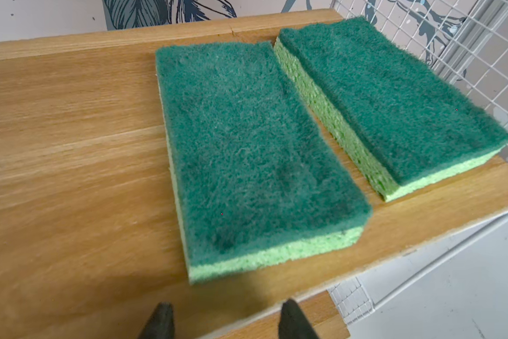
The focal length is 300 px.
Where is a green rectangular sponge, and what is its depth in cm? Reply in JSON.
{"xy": [271, 202], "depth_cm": 10.8}
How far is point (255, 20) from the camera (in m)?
0.233
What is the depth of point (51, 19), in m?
0.376
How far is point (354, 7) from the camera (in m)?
0.491
